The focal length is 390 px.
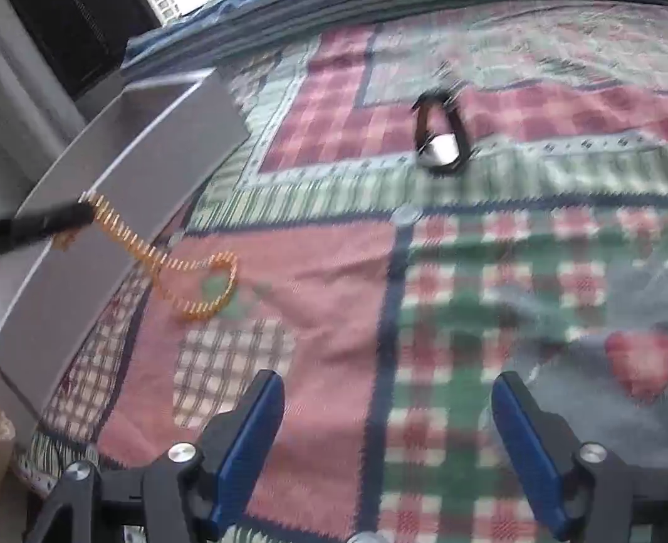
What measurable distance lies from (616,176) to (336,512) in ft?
0.991

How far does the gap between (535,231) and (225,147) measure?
0.357m

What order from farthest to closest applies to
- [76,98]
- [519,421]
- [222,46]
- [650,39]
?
[76,98]
[222,46]
[650,39]
[519,421]

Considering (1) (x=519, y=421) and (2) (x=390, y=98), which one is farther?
(2) (x=390, y=98)

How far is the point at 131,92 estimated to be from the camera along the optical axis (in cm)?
53.3

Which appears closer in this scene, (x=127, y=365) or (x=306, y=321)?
(x=306, y=321)

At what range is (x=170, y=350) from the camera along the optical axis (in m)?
0.299

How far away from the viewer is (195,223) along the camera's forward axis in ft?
1.266

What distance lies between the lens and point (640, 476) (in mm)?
56

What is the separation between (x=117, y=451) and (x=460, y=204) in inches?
13.17

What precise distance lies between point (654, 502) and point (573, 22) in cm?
56.5

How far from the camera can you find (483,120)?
305mm

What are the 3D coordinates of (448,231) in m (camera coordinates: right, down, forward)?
(0.081, -0.029, 0.262)

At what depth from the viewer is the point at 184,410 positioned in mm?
257

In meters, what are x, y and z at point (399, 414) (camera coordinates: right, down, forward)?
(0.035, 0.080, 0.202)

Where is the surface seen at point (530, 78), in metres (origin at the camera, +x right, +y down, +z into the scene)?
(0.199, -0.205, 0.328)

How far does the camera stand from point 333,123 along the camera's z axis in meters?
0.400

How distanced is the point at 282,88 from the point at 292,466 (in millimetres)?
485

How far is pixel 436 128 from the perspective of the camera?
0.333m

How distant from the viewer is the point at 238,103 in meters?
0.530

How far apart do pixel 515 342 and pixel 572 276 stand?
0.060m

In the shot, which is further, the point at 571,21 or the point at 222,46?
the point at 222,46

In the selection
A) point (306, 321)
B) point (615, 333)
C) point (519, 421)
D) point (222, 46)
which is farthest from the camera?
point (222, 46)
